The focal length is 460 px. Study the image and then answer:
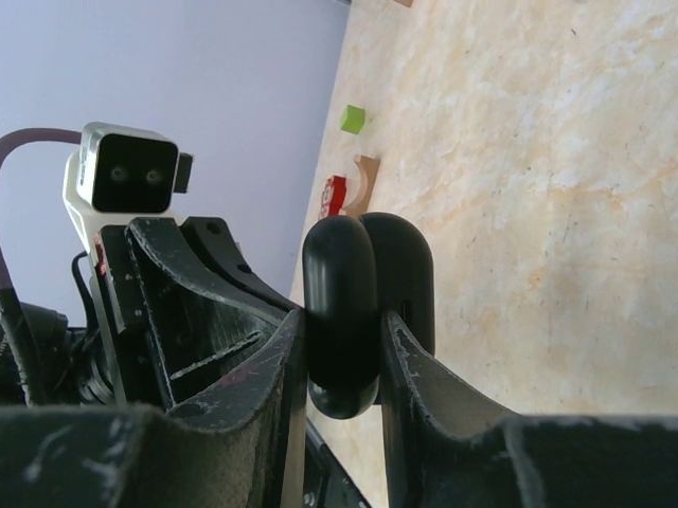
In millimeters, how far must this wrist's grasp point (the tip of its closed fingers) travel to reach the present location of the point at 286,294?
725

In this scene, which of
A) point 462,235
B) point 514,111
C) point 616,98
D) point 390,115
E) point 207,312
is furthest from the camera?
point 390,115

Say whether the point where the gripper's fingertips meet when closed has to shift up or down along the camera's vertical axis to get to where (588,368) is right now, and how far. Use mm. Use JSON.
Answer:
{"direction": "down", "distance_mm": 34}

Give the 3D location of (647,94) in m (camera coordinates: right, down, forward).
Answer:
(0.150, -0.077, 0.213)

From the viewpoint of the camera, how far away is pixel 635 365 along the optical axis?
19.1 centimetres

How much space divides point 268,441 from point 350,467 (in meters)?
0.41

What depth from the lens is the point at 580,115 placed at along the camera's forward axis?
251mm

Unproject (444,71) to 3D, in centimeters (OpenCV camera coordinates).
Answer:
(9.9, -17.1, 42.5)

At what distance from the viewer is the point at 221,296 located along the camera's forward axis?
0.600ft

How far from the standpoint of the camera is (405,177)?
458 mm

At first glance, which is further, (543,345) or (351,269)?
(543,345)

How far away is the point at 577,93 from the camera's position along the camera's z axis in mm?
257

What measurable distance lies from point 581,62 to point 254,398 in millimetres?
273

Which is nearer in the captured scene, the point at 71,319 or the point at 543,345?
the point at 543,345

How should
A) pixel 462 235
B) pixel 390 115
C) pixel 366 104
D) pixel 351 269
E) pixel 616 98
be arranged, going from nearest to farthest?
pixel 351 269 < pixel 616 98 < pixel 462 235 < pixel 390 115 < pixel 366 104

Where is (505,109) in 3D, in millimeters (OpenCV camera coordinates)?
(119, -103, 321)

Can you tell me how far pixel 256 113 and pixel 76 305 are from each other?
44.5 cm

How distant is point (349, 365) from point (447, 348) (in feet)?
0.69

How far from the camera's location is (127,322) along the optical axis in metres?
0.20

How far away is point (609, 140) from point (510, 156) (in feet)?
0.26

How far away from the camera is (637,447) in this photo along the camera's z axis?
3.2 centimetres

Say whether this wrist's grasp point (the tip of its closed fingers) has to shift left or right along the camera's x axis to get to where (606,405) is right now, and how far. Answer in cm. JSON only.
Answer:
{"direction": "right", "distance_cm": 11.8}

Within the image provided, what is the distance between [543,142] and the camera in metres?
0.28

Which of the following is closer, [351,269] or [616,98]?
[351,269]

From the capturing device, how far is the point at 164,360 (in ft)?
0.62

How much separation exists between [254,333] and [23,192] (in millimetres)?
734

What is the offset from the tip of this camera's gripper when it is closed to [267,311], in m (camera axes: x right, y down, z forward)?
(-0.030, 0.001, 0.029)
